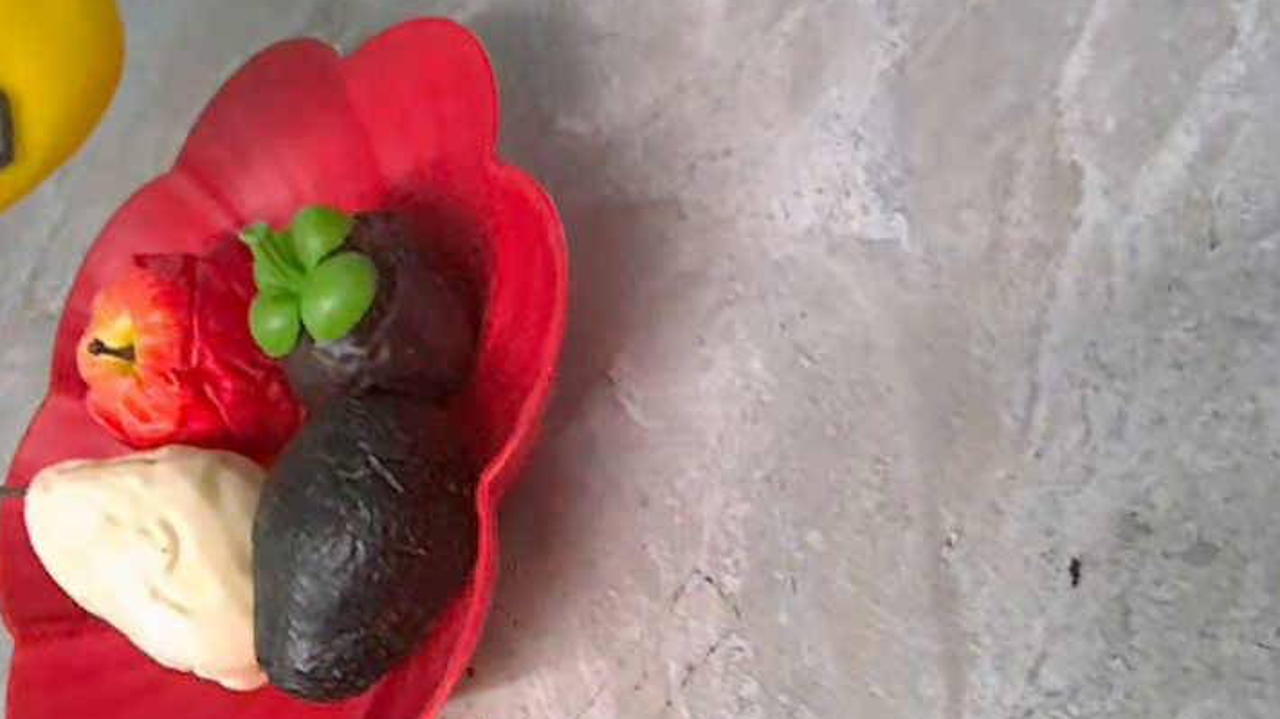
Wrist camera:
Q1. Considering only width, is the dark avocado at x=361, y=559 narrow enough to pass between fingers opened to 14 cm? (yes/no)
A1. Yes

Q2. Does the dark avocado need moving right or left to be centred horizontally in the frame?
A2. Right

